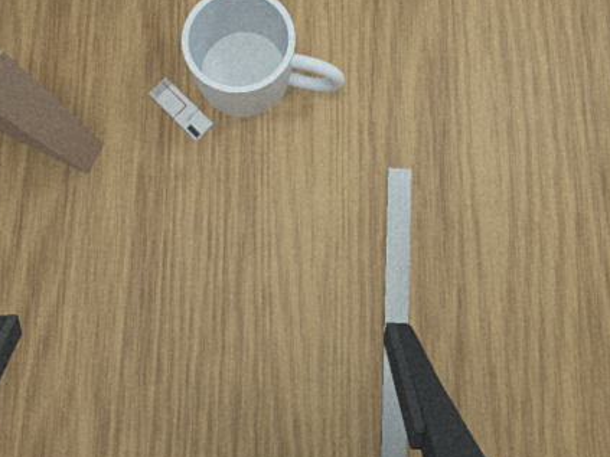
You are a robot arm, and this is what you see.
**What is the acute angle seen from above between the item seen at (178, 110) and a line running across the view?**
44 deg

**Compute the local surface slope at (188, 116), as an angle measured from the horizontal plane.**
1 deg

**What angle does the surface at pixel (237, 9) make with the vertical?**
2 deg

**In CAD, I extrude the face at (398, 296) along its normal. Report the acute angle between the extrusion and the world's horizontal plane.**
90 deg

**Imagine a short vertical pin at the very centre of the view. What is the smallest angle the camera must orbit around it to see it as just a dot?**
7 deg

